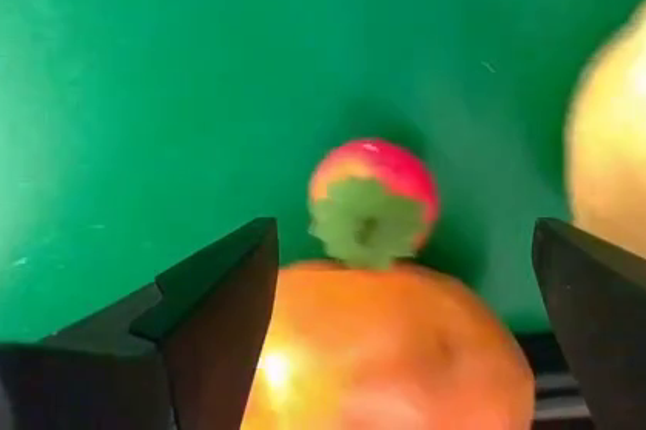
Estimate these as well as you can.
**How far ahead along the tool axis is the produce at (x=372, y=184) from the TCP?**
14 millimeters

